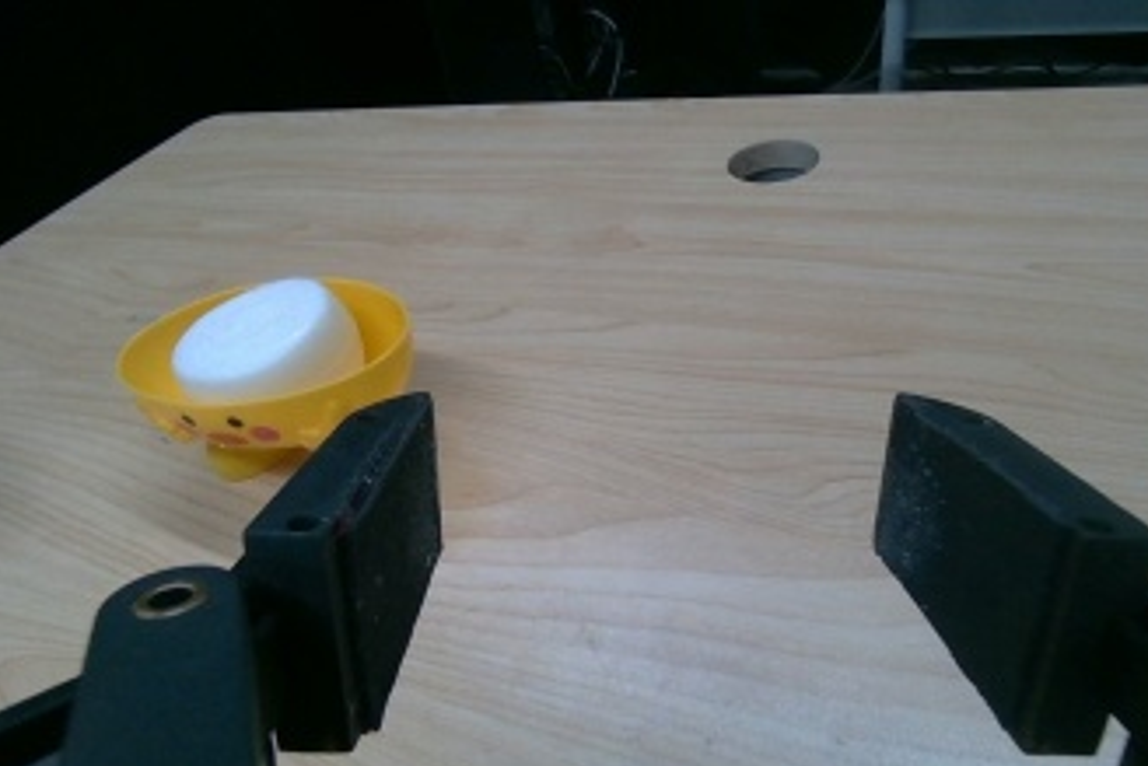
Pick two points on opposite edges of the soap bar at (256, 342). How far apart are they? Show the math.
Actual size ≈ 6.4 cm
Endpoints: (172, 366), (348, 318)
Size in the image = √((348 - 172)² + (366 - 318)²) = 182 px
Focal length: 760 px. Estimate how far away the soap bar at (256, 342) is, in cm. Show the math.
Depth = focal length × actual size / size in the image = 760 × 6.4 / 182 = 26.7 cm
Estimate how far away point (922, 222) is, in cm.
35.1
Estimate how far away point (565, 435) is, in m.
0.295
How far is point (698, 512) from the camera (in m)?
0.256
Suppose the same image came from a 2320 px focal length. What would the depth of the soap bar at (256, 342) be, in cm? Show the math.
Depth = focal length × actual size / size in the image = 2320 × 6.4 / 182 = 81.6 cm
